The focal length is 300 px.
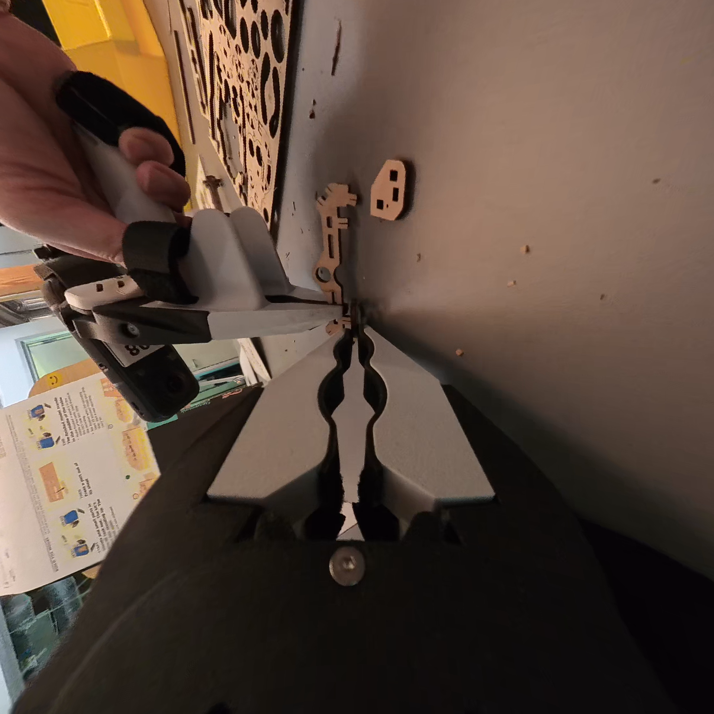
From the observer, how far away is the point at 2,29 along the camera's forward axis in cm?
11.3

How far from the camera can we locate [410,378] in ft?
0.325

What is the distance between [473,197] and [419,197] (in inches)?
0.84

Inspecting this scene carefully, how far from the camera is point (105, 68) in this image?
0.322 m

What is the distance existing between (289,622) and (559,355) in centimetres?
8.0

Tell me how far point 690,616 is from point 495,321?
0.075m

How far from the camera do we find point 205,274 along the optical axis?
5.65 inches

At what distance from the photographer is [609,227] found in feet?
0.198

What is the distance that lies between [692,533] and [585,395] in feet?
0.111

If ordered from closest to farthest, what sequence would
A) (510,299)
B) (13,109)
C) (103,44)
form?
(510,299)
(13,109)
(103,44)

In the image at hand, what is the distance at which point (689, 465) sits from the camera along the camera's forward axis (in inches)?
2.43

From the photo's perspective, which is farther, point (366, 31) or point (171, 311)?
point (171, 311)

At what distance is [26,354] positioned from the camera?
10.808 feet

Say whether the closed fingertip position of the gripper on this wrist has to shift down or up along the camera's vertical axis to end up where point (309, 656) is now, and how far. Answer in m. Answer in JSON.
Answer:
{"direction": "down", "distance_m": 0.055}

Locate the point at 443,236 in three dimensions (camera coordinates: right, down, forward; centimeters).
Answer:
(2.8, -3.9, 9.6)

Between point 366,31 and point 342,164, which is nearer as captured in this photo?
point 366,31

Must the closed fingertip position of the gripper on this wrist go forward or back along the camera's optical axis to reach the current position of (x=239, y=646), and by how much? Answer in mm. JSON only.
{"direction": "back", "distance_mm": 111}

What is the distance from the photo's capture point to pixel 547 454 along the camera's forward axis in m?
0.089

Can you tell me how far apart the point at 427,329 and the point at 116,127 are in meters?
0.162

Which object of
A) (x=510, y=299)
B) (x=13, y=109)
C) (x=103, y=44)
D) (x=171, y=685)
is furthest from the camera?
(x=103, y=44)

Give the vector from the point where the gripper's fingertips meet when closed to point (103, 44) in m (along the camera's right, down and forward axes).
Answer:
(-0.256, -0.303, 0.151)

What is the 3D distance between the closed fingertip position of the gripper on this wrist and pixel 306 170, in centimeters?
8.7

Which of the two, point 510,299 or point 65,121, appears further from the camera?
point 65,121

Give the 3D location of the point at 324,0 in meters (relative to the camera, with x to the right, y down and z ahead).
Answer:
(-0.011, -0.127, 0.107)

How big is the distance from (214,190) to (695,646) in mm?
409

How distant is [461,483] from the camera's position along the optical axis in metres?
0.067

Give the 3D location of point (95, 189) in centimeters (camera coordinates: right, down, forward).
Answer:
(-12.8, -8.2, 14.7)
